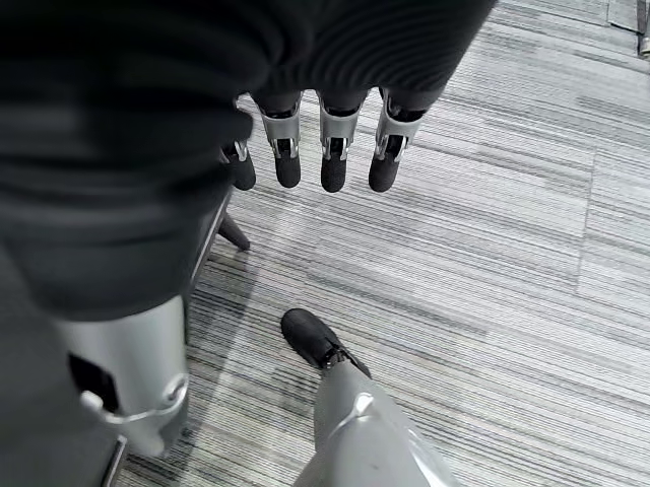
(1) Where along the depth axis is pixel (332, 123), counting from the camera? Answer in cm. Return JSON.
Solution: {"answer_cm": 15.0}
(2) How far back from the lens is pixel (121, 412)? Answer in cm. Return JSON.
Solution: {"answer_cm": 7.3}
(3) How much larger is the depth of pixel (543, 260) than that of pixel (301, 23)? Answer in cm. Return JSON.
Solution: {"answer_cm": 50.5}
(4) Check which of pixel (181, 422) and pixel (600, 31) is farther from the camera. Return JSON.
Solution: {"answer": "pixel (600, 31)"}
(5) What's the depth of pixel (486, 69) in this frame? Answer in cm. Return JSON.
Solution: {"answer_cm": 67.7}
